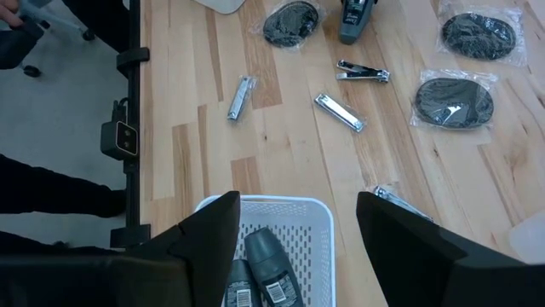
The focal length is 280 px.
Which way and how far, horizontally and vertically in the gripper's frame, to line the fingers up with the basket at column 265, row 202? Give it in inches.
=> Go 0.8in left and 4.2in down.
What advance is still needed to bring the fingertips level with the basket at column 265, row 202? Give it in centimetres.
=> Roughly 18.1cm ahead of the tips.
